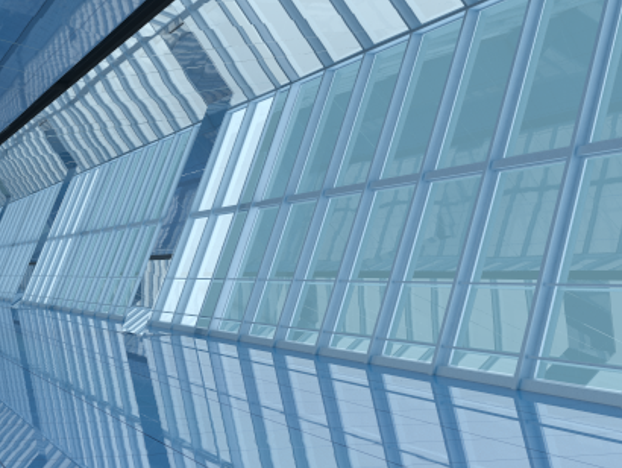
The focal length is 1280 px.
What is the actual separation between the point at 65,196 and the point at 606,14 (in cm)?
3166

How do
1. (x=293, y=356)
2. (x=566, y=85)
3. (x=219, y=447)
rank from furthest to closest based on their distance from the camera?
(x=566, y=85)
(x=293, y=356)
(x=219, y=447)

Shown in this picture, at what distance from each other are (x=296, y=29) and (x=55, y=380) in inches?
206

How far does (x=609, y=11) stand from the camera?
43.7ft

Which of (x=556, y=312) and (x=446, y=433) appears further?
(x=556, y=312)

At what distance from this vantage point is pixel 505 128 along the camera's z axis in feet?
49.6

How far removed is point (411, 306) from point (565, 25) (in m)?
11.0

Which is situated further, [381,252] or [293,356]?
[381,252]

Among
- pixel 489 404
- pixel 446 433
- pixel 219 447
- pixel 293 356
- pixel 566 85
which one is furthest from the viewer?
pixel 566 85

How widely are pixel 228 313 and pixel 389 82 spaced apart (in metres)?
8.07

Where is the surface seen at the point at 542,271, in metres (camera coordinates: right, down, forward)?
(2.25, 0.36, 12.99)

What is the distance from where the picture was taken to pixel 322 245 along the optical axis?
37.2 m

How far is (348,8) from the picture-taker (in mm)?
15400

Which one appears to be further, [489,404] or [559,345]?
[559,345]

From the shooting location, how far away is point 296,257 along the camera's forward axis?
3787cm

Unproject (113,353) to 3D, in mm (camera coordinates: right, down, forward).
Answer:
(-2584, 1444, 18799)

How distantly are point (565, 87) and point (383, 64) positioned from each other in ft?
18.5

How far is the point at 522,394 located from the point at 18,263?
46537 millimetres

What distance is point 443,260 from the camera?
3554cm

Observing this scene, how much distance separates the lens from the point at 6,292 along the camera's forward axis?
56.7 metres

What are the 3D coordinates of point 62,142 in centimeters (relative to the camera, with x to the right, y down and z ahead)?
(-565, -216, 3099)

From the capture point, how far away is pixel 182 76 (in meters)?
20.5

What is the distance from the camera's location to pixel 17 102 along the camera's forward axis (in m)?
21.7
